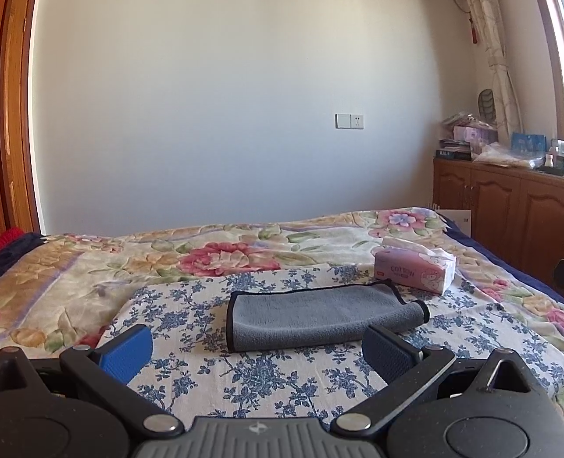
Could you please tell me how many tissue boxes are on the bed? There is one tissue box on the bed.
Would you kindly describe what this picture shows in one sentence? A robot gripper faces a bed covered with floral fabrics, on which lie a grey cloth with dark edging and a pink tissue box, with a plain wall behind and a cluttered wooden cabinet on the right.
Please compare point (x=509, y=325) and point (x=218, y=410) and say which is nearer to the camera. point (x=218, y=410)
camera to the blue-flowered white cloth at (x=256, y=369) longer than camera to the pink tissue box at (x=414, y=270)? no
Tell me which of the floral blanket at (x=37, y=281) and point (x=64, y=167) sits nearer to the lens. floral blanket at (x=37, y=281)
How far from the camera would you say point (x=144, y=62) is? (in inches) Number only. 60.5
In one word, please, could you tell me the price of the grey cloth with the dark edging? Unknown
